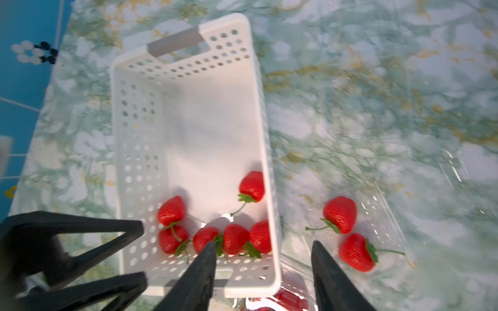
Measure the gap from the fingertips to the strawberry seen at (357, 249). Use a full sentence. The distance from the fingertips to the strawberry seen at (357, 249) is 17.4 centimeters.
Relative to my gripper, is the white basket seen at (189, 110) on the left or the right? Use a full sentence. Aligning the TCP with the white basket requires a shift to the left.
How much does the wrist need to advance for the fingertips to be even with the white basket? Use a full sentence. The forward distance from the fingertips along the approach axis to the white basket is 23.8 centimeters.
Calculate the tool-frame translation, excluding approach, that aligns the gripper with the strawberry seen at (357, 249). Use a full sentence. To center the strawberry seen at (357, 249) on the tool axis, the gripper moves 11.8 centimeters right and 10.3 centimeters down.
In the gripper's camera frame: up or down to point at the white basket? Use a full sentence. To line up on the white basket, the camera view shows the gripper should go up.
